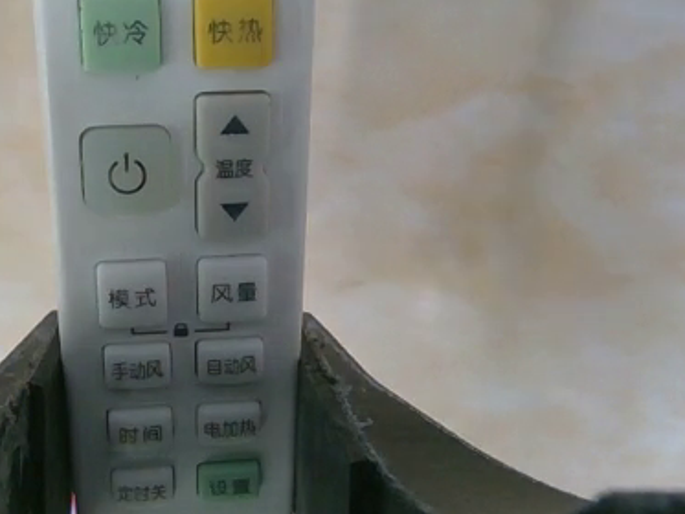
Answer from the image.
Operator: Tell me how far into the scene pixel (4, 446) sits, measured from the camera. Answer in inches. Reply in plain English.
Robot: From where the picture was taken, pixel (4, 446) is about 3.2 inches away.
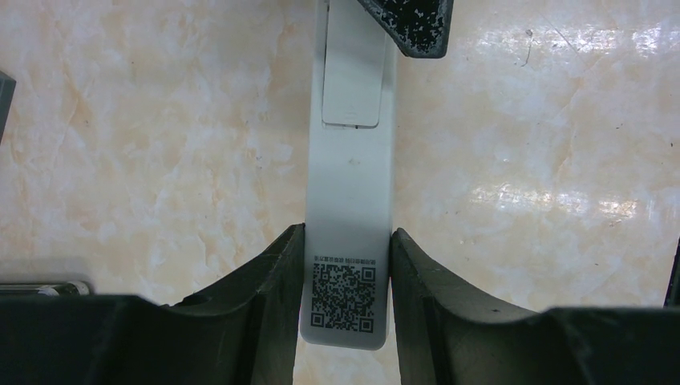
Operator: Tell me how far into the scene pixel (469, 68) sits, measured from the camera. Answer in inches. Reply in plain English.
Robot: From where the picture was taken, pixel (469, 68) is about 8.4 inches away.
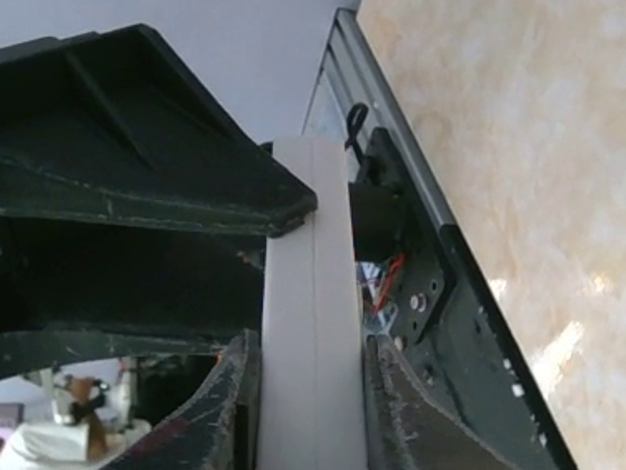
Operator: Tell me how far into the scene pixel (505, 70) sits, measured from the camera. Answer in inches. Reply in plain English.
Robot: From where the picture was taken, pixel (505, 70) is about 17.9 inches away.
